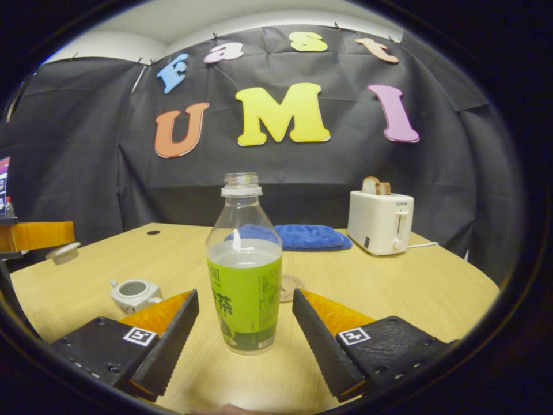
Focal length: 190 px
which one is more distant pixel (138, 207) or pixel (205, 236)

pixel (138, 207)

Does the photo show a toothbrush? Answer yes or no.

no

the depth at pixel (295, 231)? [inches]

22.9

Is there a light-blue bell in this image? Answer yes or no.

no

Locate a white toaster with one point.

(379, 222)

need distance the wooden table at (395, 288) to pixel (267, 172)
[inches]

23.1

